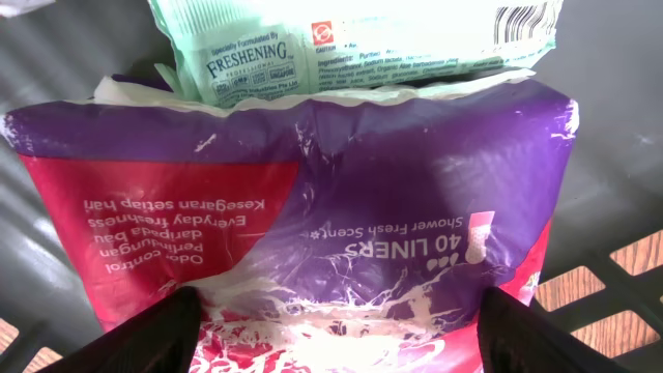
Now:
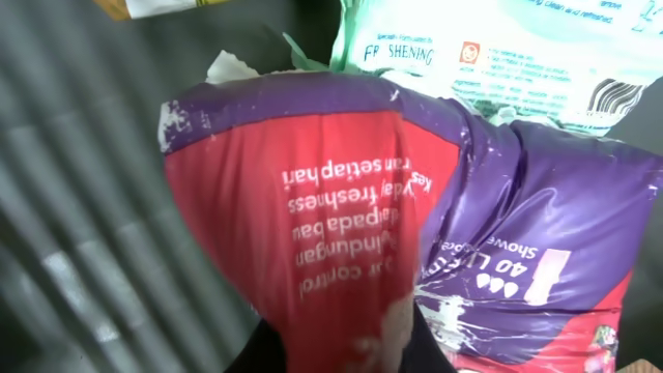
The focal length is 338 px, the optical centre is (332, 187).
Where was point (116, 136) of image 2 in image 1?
hidden
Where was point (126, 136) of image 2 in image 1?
hidden
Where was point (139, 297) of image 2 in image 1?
hidden
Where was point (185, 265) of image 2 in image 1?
hidden
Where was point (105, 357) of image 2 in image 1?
hidden
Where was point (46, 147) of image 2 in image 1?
out of view
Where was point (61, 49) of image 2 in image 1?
out of view
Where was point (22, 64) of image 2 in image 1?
out of view
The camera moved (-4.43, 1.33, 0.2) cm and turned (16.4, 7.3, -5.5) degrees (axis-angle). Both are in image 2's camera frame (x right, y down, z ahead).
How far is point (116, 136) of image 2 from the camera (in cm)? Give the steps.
In image 1: hidden, so can't triangulate
Depth ~ 10.0 cm
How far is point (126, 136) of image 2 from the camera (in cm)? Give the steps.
In image 1: hidden, so can't triangulate
Depth ~ 10.0 cm
